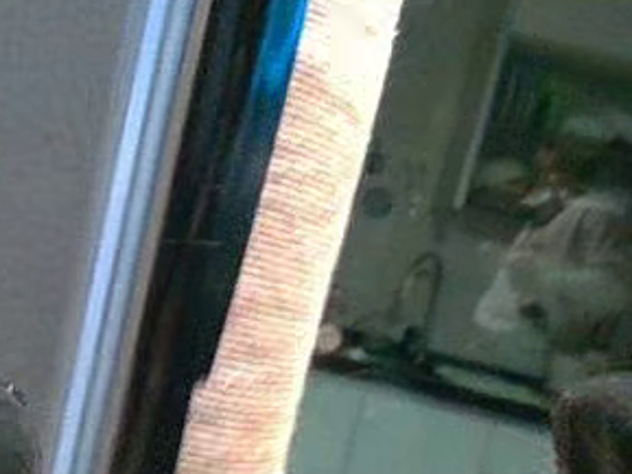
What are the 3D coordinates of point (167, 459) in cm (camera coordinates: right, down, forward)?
(-2.7, 4.1, 16.1)

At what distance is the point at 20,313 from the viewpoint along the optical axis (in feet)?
0.49

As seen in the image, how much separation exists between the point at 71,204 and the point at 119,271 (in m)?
0.01

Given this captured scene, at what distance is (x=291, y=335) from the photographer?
170 millimetres

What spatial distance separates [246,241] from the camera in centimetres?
15.9

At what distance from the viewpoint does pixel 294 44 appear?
0.515 feet

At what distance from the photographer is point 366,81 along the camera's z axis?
0.570ft

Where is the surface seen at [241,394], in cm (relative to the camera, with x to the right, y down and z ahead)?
(-1.4, 2.9, 16.4)

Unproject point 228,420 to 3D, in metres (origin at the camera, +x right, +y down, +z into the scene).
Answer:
(-0.016, 0.034, 0.164)

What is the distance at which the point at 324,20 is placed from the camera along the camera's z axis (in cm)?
16.1

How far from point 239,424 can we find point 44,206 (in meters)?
0.05

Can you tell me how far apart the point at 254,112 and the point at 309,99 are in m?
0.01

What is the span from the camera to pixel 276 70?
6.17 inches

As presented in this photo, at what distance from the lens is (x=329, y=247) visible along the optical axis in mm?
175

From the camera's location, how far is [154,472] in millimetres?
160
